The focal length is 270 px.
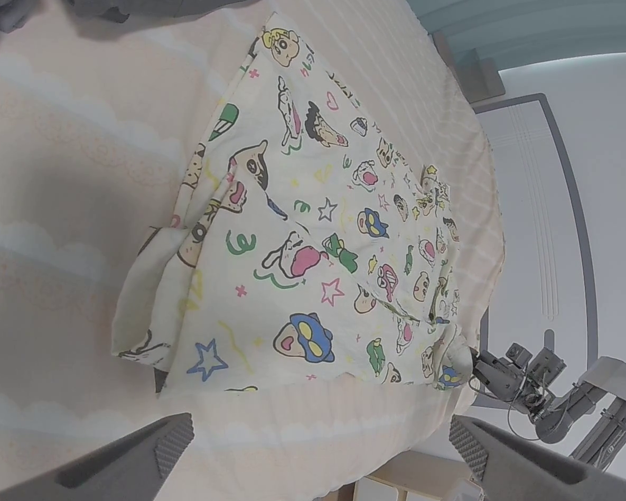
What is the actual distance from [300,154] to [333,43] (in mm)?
224

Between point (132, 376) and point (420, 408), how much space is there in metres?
0.450

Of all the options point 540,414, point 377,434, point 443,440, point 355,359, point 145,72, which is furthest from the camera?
point 443,440

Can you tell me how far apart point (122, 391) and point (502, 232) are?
3.380ft

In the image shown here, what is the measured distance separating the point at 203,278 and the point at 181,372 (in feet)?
0.162

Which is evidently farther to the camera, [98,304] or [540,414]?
[540,414]

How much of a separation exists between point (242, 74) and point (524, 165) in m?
1.398

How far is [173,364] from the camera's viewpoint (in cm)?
11.9

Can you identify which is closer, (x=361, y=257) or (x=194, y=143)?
(x=194, y=143)

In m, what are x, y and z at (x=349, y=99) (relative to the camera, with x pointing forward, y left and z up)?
(0.323, -0.045, 0.189)

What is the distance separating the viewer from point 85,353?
10.5 cm

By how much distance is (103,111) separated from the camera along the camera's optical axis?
0.416 ft

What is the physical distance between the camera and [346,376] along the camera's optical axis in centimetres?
25.6

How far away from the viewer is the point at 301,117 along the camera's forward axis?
253mm

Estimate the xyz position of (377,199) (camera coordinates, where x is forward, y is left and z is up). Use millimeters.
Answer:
(352, -83, 67)

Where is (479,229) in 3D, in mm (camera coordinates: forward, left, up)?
(715, -476, 70)

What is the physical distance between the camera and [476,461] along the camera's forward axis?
64mm

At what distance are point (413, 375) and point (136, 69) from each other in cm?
46.1

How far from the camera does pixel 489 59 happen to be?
1.335 meters

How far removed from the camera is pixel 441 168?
2.149 feet

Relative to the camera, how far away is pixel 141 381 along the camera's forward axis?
0.400 ft

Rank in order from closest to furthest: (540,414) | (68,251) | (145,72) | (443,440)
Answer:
1. (68,251)
2. (145,72)
3. (540,414)
4. (443,440)
